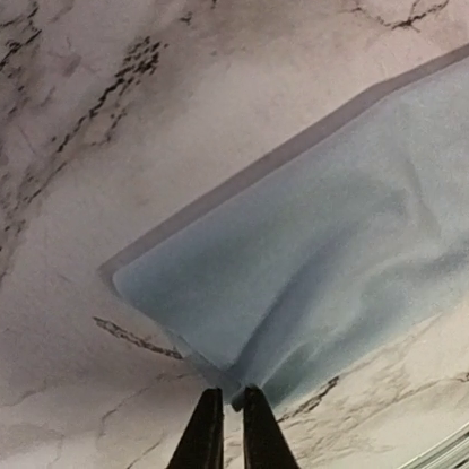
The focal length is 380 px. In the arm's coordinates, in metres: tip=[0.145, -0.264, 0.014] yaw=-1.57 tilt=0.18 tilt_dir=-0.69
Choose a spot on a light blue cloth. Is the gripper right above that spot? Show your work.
Light blue cloth: pixel (370, 220)
Where the gripper would land: (231, 389)
Offset right in the picture ≈ 0.033 m
Offset up in the picture ≈ 0.049 m
Picture right, in the arm's axes = (cos(yaw), sin(yaw)) = (cos(-1.57), sin(-1.57)) = (0.001, -1.000)
Picture up, in the arm's axes = (-sin(yaw), cos(yaw)) = (1.000, 0.001)
Move = offset right × picture right + offset up × picture up = 0.033 × (0.001, -1.000) + 0.049 × (1.000, 0.001) = (0.049, -0.033) m
Target = tip + move = (0.145, -0.264) + (0.049, -0.033) = (0.194, -0.297) m
Length of the move = √(0.049² + (-0.033)²) = 0.059 m
Lined up (within 0.02 m)? 0.059 ≥ 0.02, so no
